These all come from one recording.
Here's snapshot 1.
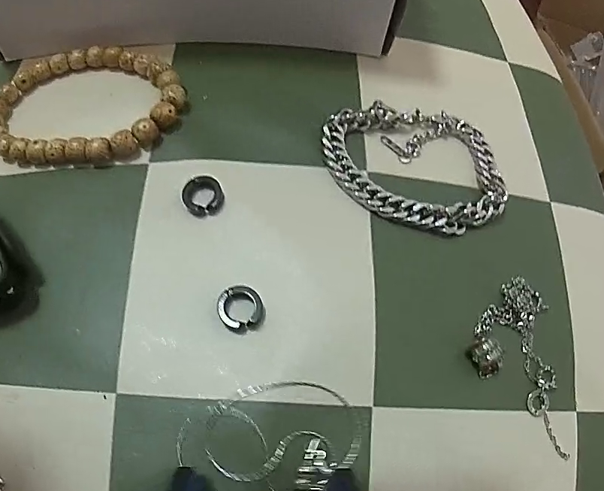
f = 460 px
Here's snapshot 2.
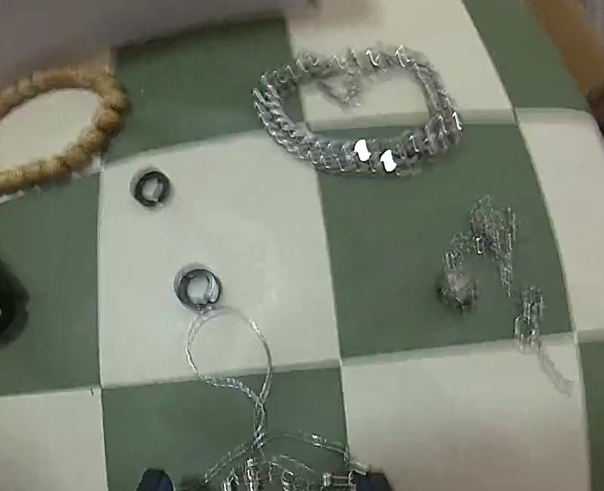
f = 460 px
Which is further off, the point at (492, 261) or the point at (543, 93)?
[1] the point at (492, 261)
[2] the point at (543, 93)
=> [2] the point at (543, 93)
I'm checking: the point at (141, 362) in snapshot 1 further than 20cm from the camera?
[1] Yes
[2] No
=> [2] No
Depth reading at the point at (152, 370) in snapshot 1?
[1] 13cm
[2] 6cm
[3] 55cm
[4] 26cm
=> [1] 13cm
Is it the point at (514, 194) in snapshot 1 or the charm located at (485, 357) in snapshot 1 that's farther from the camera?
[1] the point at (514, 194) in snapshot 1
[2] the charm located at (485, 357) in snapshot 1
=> [1] the point at (514, 194) in snapshot 1
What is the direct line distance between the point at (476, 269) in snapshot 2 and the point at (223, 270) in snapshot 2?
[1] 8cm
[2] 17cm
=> [1] 8cm
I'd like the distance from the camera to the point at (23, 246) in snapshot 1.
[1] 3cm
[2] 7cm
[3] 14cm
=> [3] 14cm
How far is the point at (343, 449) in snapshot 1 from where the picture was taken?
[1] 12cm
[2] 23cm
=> [1] 12cm
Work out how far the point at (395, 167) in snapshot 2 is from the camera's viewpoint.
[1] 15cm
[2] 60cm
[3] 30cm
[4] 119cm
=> [1] 15cm
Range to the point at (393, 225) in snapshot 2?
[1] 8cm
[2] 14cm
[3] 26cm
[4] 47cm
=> [2] 14cm
